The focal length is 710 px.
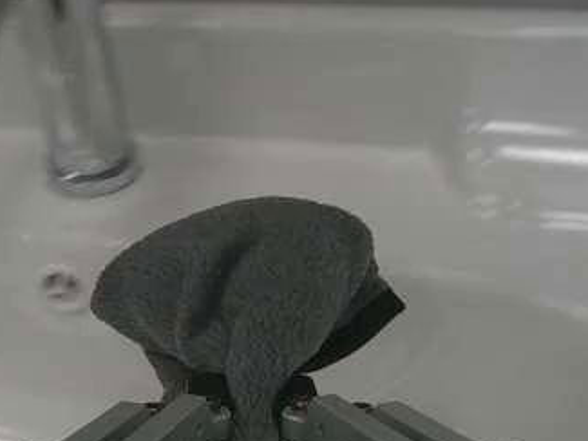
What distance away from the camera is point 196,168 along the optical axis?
0.363m

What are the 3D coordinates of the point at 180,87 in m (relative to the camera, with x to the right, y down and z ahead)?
(-0.059, -0.069, 0.362)

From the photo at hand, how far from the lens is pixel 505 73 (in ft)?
1.144

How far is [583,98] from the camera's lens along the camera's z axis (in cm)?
34.9

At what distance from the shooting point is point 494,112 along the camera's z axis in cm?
35.4

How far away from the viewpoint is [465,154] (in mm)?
354

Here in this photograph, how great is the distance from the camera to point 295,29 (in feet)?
1.142

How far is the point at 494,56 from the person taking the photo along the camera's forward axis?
13.65 inches

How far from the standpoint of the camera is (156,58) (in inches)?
14.03

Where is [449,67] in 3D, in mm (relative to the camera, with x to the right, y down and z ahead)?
(74, -73, 350)

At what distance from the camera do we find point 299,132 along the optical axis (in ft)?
1.210

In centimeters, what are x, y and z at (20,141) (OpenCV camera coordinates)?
(-15.0, -4.3, 37.5)
